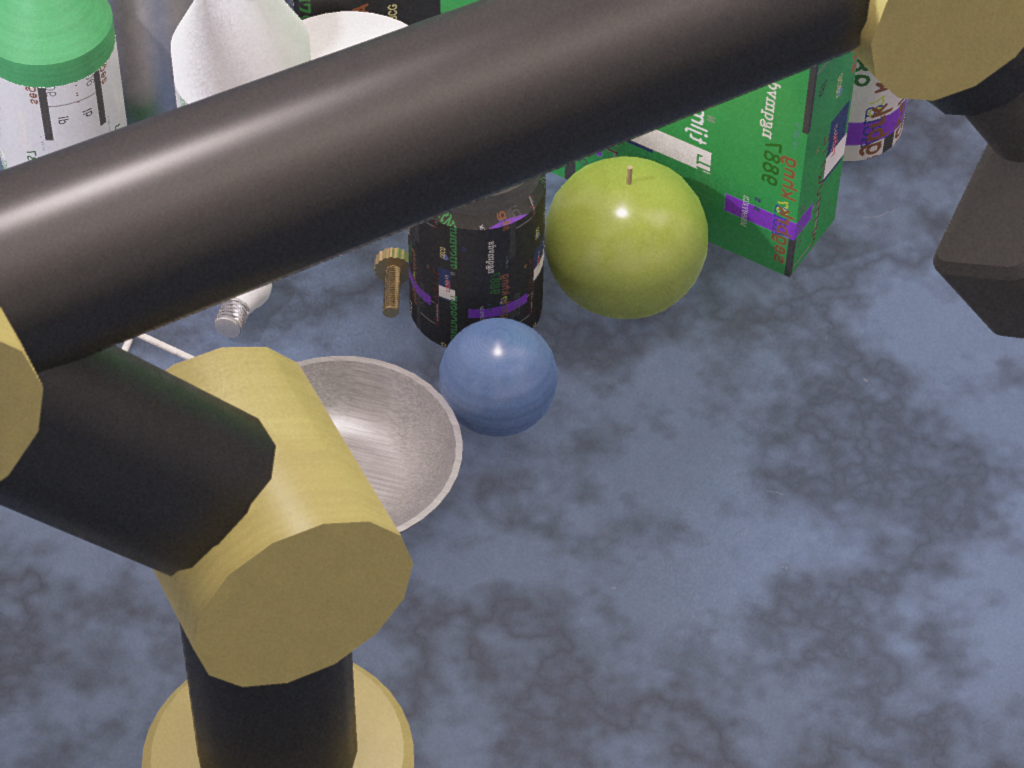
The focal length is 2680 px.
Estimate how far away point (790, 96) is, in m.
1.23
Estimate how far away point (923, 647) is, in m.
1.17
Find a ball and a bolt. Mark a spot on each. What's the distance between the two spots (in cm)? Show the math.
Ball: pixel (498, 377), depth ≈ 120.3 cm
Bolt: pixel (393, 276), depth ≈ 129.3 cm
Offset in the image plane ≈ 7.1 cm
Depth offset = 129.3 − 120.3 = 9.0 cm
Distance = √(offset in the image plane² + depth offset²) = √(7.1² + 9.0²) = 11.5 cm
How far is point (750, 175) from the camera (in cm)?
128.0
